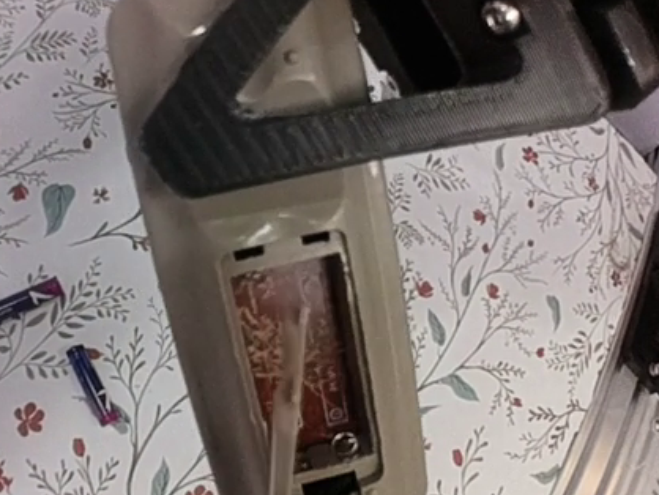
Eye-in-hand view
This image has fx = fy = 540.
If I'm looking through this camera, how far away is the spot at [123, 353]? It's about 26 cm away.
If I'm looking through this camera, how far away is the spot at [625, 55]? It's about 8 cm away.
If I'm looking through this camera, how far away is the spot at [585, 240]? It's about 42 cm away.
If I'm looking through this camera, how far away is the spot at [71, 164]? It's about 29 cm away.
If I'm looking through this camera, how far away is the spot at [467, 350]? It's about 34 cm away.
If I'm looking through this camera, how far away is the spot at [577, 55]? It's about 8 cm away.
